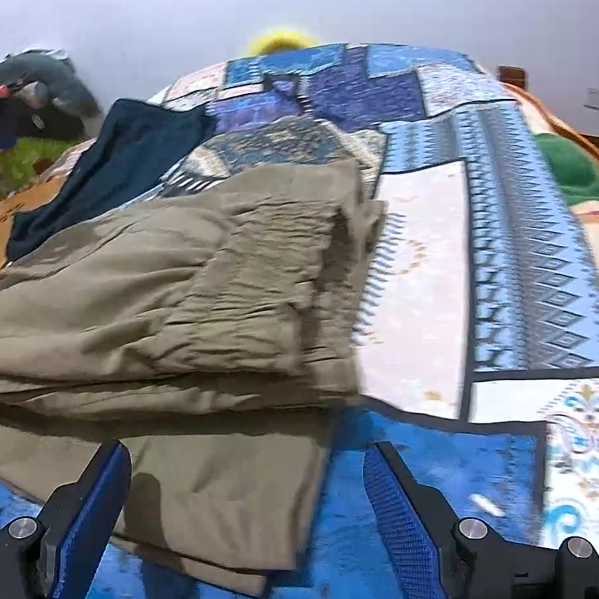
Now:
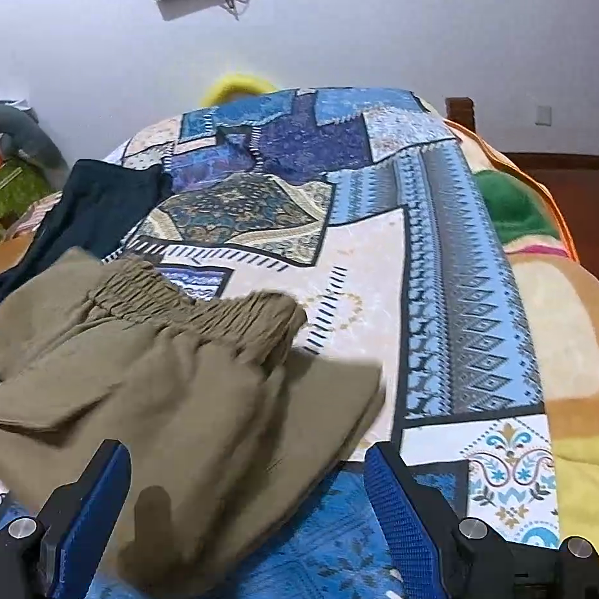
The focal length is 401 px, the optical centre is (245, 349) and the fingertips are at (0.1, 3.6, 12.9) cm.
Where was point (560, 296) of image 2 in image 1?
out of view
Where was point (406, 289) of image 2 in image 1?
[471, 238]
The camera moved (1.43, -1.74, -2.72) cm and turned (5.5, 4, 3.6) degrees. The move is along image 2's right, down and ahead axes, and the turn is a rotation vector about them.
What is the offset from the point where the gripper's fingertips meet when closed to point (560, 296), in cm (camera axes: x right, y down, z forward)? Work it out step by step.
Match in image 1: out of view, so can't triangulate
Estimated depth ≈ 19.7 cm
Right of the camera ≈ 20.3 cm
Down from the camera ≈ -3.5 cm
Offset = (right, down, depth) - fingertips = (20.3, -3.5, 19.7) - (0.1, 3.6, 12.9) = (20.2, -7.1, 6.8) cm
Between the fingers? no
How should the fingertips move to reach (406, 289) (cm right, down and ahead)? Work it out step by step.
Match in image 1: (471, 238)
Lens distortion: too large to triangulate
Estimated depth ≈ 28.4 cm
Right of the camera ≈ 12.2 cm
Down from the camera ≈ -4.6 cm
Offset = (right, down, depth) - fingertips = (12.2, -4.6, 28.4) - (0.1, 3.6, 12.9) = (12.1, -8.2, 15.5) cm
Between the fingers? no
